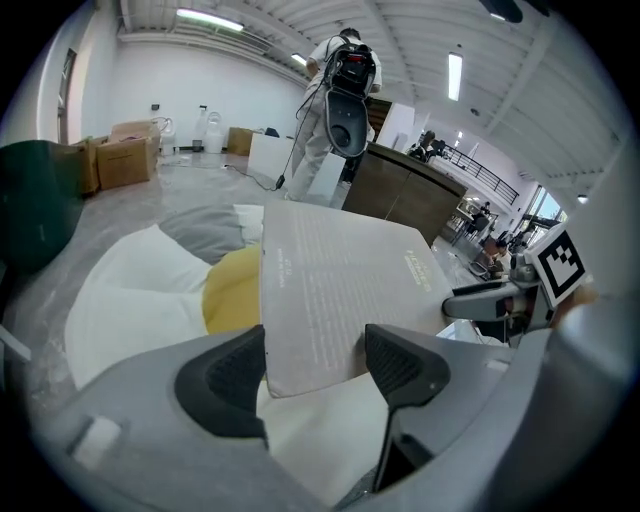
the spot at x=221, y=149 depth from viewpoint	2.57 m
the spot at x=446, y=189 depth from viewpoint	0.74 m
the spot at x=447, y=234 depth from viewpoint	2.83 m
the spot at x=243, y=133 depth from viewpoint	2.51 m
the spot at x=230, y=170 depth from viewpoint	1.71 m
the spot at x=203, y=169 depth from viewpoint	1.49 m
